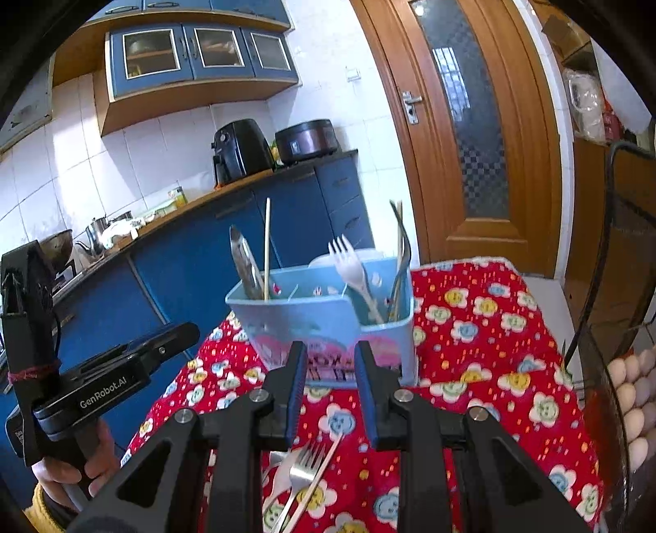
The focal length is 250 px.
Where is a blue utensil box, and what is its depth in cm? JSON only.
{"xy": [310, 306], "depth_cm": 21.6}
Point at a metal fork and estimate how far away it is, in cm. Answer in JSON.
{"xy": [306, 465], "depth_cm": 19.8}
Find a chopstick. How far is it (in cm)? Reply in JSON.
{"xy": [310, 489], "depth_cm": 17.6}
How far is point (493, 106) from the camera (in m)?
0.771
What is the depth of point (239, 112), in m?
1.186
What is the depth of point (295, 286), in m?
0.292
